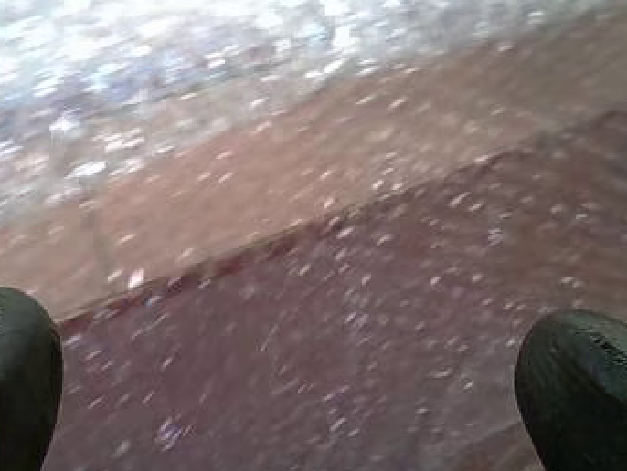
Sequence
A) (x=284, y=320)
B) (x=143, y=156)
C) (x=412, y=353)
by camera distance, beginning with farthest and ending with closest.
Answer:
(x=412, y=353)
(x=284, y=320)
(x=143, y=156)

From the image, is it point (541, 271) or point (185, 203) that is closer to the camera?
point (185, 203)

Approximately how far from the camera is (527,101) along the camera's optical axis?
0.871ft

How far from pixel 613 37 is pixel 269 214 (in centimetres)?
13.2

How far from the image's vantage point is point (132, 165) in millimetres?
197

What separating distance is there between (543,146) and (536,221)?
1.52 inches

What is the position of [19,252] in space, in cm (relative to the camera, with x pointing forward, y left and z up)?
(19.4, 8.1, -0.5)

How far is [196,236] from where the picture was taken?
22.9cm

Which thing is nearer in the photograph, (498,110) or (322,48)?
(322,48)

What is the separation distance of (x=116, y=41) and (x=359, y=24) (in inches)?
2.72

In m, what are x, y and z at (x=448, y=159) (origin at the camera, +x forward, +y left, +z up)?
(0.266, -0.046, 0.026)

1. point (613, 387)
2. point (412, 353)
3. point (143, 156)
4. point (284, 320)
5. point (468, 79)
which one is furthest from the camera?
point (412, 353)

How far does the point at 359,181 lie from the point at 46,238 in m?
0.105

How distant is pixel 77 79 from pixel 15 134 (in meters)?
0.022

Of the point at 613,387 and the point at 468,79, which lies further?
the point at 468,79

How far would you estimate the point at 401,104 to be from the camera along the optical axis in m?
0.234

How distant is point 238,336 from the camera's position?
27.0 cm

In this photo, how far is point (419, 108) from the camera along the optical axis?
0.785 feet

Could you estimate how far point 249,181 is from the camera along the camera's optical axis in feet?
0.737

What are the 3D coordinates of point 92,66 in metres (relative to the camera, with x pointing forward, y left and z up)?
(0.192, 0.058, 0.044)

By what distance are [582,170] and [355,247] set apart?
0.340 ft

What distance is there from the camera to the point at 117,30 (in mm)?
200

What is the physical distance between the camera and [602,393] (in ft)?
0.277
